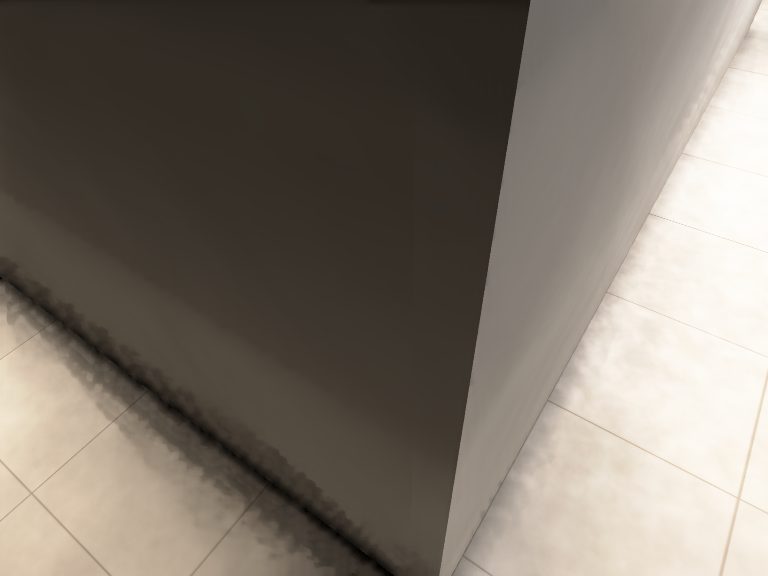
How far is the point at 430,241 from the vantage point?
0.307 meters

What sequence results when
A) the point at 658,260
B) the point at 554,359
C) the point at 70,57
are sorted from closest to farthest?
the point at 70,57 → the point at 554,359 → the point at 658,260

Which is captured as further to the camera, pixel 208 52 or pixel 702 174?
pixel 702 174

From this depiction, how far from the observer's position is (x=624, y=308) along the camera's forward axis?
1360 mm

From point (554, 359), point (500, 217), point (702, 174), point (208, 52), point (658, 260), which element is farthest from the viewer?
point (702, 174)

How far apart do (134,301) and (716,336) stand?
131.8 cm

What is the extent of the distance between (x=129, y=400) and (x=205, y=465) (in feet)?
0.902

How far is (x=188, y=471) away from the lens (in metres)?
1.099

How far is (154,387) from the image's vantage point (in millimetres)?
1180

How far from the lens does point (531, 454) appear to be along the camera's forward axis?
3.600 ft

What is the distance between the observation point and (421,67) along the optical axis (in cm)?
23.5

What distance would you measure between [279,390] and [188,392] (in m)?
0.423

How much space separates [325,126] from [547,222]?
7.08 inches

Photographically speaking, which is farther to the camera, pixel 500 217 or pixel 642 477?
pixel 642 477

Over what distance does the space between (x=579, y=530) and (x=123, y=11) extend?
107.0cm

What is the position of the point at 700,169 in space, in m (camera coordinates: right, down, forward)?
(1.086, -0.406, 1.766)

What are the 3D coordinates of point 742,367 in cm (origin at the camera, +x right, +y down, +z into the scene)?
(85.3, 18.9, 122.5)

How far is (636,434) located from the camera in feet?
3.673

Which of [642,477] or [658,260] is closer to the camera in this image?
[642,477]

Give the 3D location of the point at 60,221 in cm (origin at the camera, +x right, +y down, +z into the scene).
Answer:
(-47.6, -9.8, 75.8)

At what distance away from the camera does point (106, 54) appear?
38.8cm

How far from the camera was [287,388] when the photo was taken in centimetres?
63.2

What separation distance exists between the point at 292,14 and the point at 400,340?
0.235 m
